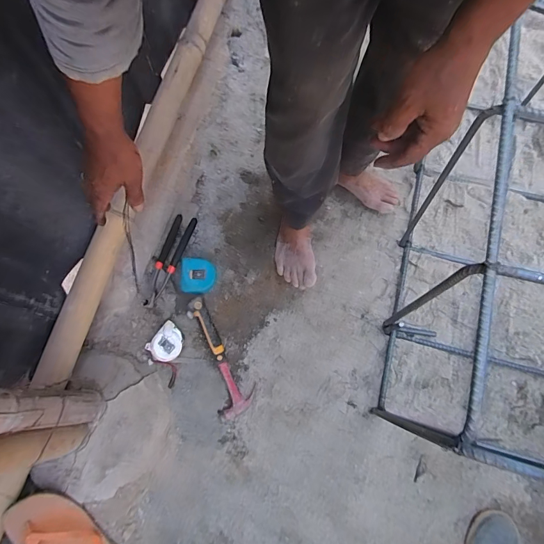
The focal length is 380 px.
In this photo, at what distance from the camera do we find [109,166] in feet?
1.518

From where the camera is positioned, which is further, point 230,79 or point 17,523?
point 230,79

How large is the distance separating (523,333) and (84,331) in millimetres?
944

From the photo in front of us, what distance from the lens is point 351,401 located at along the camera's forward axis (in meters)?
0.834

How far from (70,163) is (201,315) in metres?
0.370

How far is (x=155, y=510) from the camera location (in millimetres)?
725

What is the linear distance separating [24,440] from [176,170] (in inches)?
23.59

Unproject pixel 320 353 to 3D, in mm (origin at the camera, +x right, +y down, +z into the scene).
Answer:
(112, 186, 863)

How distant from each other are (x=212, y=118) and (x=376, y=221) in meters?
0.475

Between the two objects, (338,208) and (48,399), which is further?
(338,208)

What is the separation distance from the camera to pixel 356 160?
833mm

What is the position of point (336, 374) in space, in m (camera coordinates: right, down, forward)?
(0.145, 0.231, 0.851)

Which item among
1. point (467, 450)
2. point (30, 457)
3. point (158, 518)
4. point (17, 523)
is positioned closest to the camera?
point (467, 450)

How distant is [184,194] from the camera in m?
0.878

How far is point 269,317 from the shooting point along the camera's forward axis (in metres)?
0.858

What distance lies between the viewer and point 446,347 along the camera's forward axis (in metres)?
0.871

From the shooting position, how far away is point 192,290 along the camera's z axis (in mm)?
804

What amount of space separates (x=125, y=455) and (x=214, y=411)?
0.185m

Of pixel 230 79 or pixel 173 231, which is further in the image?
pixel 230 79

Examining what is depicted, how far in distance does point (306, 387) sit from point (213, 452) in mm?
236

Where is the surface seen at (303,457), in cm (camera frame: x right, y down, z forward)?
(6.5, 39.1, 79.6)

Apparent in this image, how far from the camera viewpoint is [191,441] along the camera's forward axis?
0.758 m

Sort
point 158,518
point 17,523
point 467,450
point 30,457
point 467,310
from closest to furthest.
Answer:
point 467,450, point 30,457, point 17,523, point 158,518, point 467,310
